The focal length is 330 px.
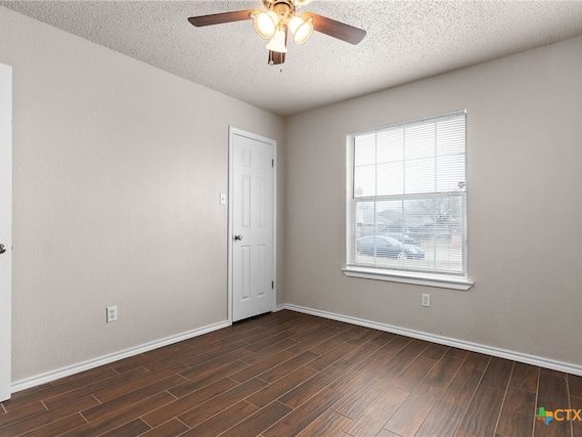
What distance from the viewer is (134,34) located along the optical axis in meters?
2.54

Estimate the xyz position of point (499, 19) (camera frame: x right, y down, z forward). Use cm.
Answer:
(147, -140, 229)

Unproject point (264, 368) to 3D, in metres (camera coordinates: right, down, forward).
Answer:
(-0.21, 1.18, 2.59)

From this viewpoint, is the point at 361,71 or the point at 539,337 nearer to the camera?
the point at 539,337

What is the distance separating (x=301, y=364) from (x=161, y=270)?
1.54 metres

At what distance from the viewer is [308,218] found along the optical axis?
4.22 m

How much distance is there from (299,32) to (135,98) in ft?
5.81

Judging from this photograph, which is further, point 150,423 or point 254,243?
point 254,243

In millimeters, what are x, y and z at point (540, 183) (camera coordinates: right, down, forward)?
(2014, -280, 2624)

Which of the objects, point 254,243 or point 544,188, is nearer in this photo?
point 544,188

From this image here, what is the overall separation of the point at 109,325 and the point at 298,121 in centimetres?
314

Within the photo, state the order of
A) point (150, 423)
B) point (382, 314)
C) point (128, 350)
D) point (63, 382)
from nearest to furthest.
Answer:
1. point (150, 423)
2. point (63, 382)
3. point (128, 350)
4. point (382, 314)

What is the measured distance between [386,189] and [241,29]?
2099 mm

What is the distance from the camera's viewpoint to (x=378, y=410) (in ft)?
6.56

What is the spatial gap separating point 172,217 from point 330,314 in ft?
7.04

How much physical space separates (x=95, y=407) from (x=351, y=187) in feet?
10.1

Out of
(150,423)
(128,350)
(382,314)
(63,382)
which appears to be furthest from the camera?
(382,314)

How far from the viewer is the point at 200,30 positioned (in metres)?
2.47

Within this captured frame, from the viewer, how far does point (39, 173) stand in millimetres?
2392

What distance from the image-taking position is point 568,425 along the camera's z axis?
185cm

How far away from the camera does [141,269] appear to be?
9.73ft

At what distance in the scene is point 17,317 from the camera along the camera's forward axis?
2265 millimetres

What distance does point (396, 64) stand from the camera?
2.96 m
